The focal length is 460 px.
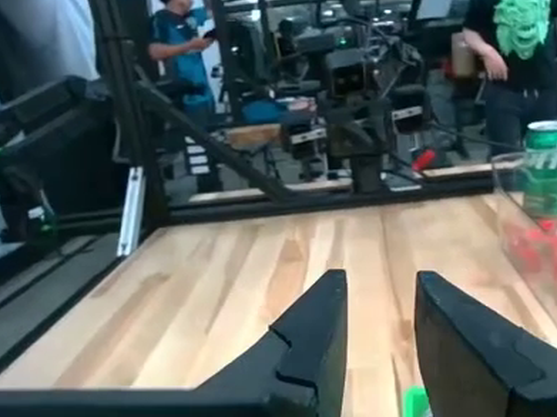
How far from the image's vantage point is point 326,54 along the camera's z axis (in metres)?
0.59

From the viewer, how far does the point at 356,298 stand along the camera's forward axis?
477 millimetres

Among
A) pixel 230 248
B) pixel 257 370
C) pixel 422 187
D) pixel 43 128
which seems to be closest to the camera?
pixel 257 370

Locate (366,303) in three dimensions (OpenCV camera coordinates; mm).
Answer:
(90, 97, 464)

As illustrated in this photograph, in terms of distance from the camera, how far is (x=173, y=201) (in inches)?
34.22

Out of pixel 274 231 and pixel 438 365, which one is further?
pixel 274 231

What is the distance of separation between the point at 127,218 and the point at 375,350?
49.3 centimetres

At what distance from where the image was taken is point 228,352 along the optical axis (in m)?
0.43

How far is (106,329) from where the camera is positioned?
1.685 ft

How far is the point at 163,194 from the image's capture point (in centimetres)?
81.7

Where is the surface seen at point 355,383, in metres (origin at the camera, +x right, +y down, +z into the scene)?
(0.060, 0.136, 0.353)

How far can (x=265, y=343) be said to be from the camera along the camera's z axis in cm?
7.2

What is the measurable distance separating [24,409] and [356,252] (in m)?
0.56

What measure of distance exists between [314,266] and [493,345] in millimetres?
505

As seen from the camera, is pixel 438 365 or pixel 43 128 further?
pixel 43 128

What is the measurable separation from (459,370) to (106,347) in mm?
460

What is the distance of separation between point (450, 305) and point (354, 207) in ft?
2.25

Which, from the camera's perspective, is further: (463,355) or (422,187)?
(422,187)

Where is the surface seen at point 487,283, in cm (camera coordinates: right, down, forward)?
(21.7, 7.8, 45.5)

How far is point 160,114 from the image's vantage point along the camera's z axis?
2.593 feet

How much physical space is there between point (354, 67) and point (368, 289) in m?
0.27

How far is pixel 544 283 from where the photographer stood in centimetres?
40.5

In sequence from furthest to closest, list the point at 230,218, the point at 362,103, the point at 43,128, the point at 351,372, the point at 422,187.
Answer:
the point at 43,128, the point at 230,218, the point at 422,187, the point at 362,103, the point at 351,372
